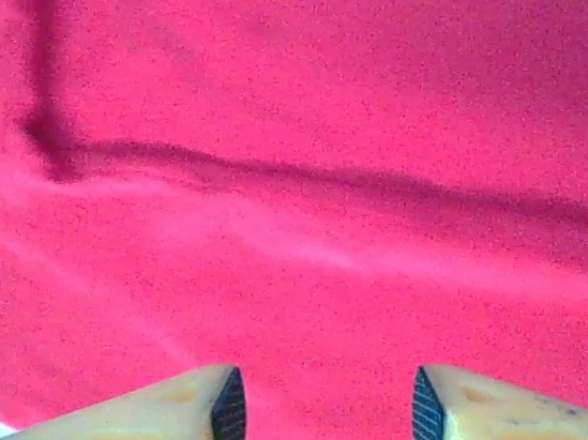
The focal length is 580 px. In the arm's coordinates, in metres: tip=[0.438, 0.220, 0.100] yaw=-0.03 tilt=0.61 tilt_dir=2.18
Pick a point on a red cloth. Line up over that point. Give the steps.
Red cloth: at (328, 107)
Where the gripper would land: (437, 299)
Gap right in the image ≈ -0.035 m
Gap up in the image ≈ 0.060 m
Image right, in the arm's axes = (cos(yaw), sin(yaw)) = (cos(-0.03), sin(-0.03)) = (1.000, -0.030)
Image up, in the arm's axes = (-sin(yaw), cos(yaw)) = (0.030, 1.000)
Move = gap right × image right + gap up × image up = -0.035 × (1.000, -0.030) + 0.060 × (0.030, 1.000) = (-0.033, 0.061) m
New position = tip + move = (0.438, 0.220) + (-0.033, 0.061) = (0.405, 0.281) m
Length of the move = √((-0.033)² + 0.061²) = 0.069 m
Lined up before the move (within 0.02 m)? 0.069 ≥ 0.02, so no
